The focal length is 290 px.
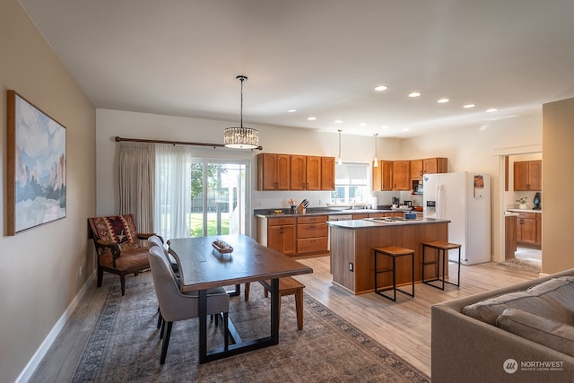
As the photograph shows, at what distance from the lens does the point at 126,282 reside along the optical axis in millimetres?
4301

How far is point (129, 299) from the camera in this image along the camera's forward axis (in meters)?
3.67

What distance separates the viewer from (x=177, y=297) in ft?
7.65

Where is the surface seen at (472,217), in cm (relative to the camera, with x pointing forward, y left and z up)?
(552, -350, -49)

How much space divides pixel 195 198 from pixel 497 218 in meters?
5.82

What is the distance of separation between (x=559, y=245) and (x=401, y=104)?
308 centimetres

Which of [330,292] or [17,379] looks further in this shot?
[330,292]

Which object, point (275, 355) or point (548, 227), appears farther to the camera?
point (548, 227)

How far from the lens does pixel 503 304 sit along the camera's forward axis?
1.52 metres

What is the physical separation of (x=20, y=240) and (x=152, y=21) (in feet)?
6.18

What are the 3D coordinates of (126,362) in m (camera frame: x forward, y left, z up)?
(2.34, 1.28, -1.37)

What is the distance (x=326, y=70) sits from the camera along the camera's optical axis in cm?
320

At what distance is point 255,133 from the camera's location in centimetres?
347

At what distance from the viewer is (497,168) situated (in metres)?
5.62

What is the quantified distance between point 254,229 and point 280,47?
402cm

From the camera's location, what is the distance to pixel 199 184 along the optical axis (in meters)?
5.53

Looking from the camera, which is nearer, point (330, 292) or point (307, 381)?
point (307, 381)

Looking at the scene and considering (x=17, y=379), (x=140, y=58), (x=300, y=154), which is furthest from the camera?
(x=300, y=154)

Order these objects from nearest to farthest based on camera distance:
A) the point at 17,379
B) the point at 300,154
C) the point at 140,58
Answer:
1. the point at 17,379
2. the point at 140,58
3. the point at 300,154

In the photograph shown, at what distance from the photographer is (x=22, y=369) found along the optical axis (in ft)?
6.86

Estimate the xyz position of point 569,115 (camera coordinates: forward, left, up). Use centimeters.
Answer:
(414, -399, 108)

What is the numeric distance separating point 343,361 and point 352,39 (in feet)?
8.85

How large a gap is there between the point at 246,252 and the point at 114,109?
3680mm
